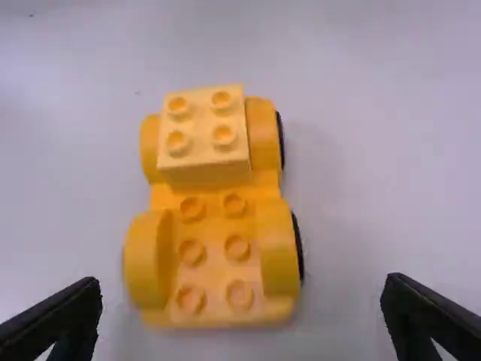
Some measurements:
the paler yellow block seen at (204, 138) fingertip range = 2 inches
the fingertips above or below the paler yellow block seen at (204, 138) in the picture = below
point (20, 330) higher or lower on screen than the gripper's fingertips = lower
